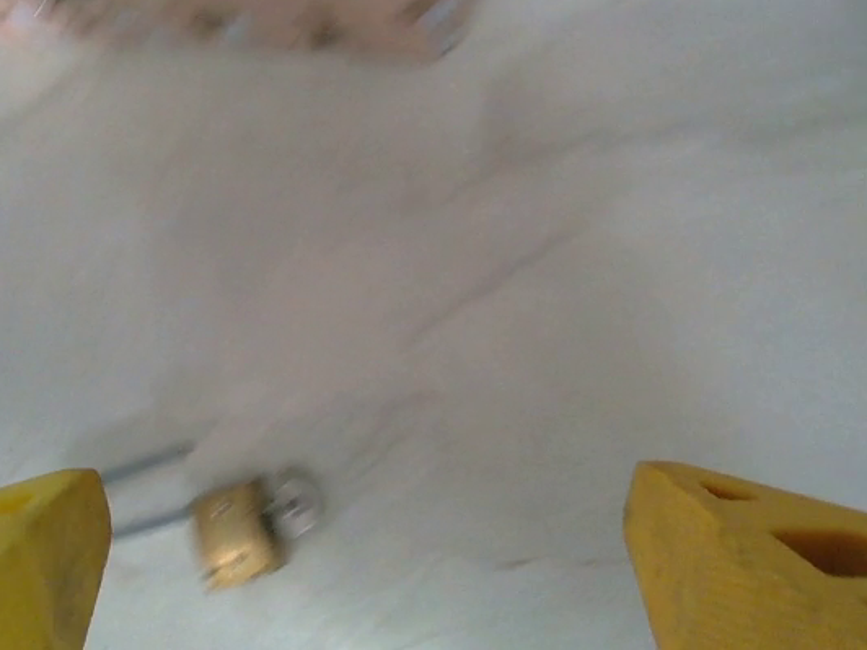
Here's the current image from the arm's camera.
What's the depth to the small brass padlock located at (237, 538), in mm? Approximately 206 millimetres.
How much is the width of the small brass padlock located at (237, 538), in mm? Approximately 25 millimetres.
